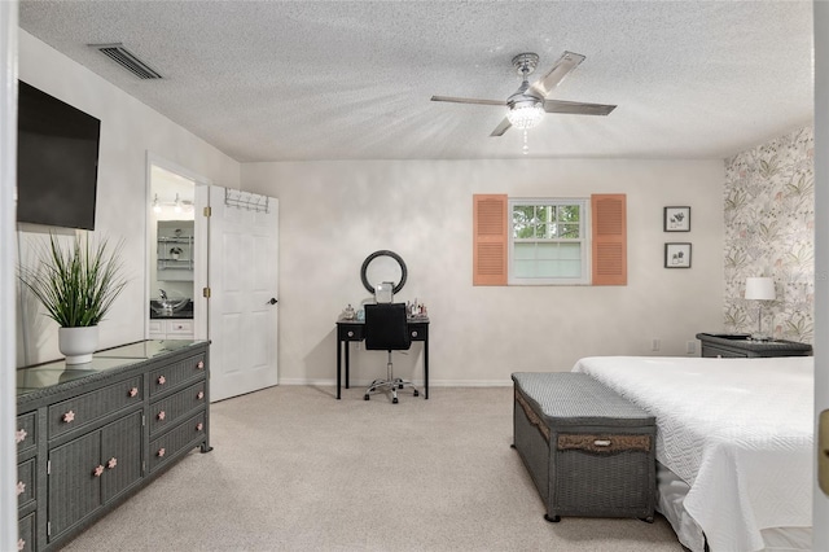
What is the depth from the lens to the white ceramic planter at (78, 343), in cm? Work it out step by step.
Edges: (58, 345), (97, 345)
Physical size across the view ≈ 19.9 cm
Size in pixels = 97 - 58 = 39 px
Focal length ≈ 470 px
Depth = focal length · physical size / size in pixels = 470 · 19.9 / 39 = 239.8 cm
